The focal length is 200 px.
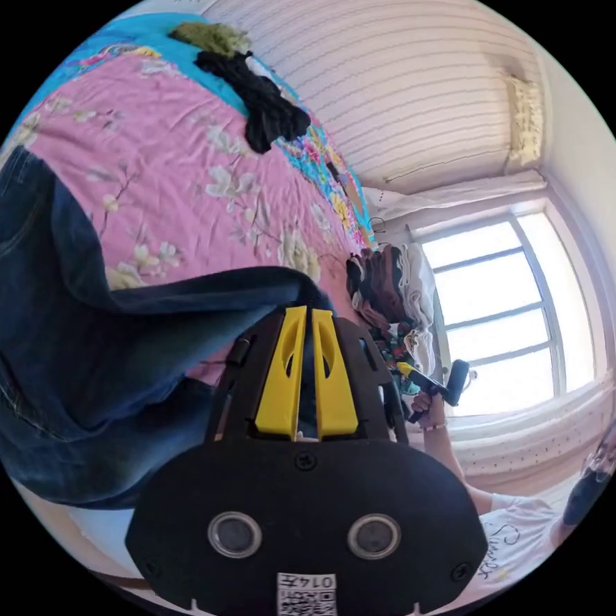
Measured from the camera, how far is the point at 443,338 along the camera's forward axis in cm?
151.3

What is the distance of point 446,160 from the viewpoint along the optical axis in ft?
4.24

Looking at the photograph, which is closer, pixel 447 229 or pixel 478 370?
pixel 478 370

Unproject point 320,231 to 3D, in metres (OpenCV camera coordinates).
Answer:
(0.042, -0.257, 0.625)

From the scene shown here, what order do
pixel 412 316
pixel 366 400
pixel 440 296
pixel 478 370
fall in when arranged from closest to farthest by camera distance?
pixel 366 400, pixel 412 316, pixel 478 370, pixel 440 296

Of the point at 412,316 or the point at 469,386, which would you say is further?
the point at 469,386

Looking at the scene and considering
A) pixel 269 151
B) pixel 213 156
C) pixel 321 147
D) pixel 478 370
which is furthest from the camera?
pixel 478 370

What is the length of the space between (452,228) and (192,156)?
231.6 centimetres

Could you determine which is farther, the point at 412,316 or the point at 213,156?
the point at 412,316

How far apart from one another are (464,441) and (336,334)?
5.448 feet

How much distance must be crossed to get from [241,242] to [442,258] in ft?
6.95

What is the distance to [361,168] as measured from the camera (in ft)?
5.12

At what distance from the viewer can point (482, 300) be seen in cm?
140.6

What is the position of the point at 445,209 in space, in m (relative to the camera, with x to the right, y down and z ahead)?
(1.405, -1.013, 1.559)

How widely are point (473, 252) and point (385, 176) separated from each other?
3.895ft

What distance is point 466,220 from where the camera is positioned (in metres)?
1.50

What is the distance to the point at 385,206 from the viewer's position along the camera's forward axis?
1.75 metres

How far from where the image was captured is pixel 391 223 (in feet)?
6.17

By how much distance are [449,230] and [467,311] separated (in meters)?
0.89

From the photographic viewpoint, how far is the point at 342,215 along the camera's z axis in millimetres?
927

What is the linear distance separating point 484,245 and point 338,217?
1803 millimetres

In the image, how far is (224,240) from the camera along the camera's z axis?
1.009 feet

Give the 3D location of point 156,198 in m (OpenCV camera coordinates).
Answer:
(-0.213, -0.152, 0.199)
